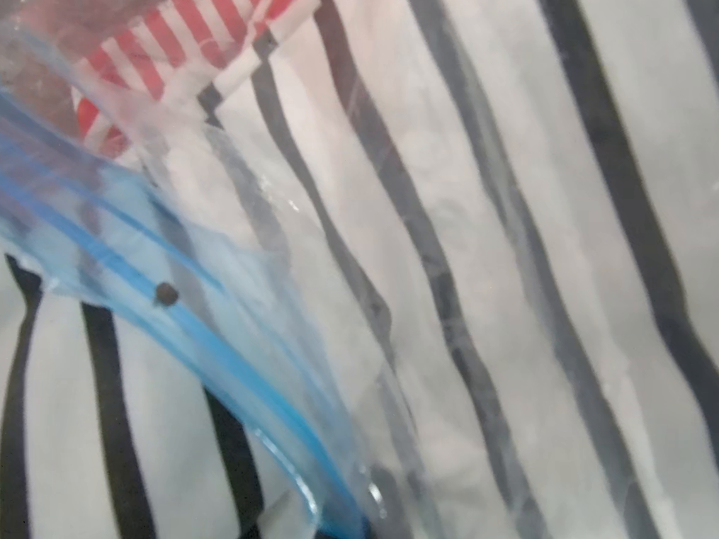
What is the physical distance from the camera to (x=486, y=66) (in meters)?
0.096

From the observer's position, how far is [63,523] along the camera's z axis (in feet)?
0.317

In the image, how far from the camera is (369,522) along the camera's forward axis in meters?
0.083

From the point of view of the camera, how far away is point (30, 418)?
105 millimetres

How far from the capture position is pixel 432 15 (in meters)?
0.096

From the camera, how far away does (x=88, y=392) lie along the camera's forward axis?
0.353ft

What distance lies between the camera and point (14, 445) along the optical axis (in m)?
0.103

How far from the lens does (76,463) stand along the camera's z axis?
10.2cm
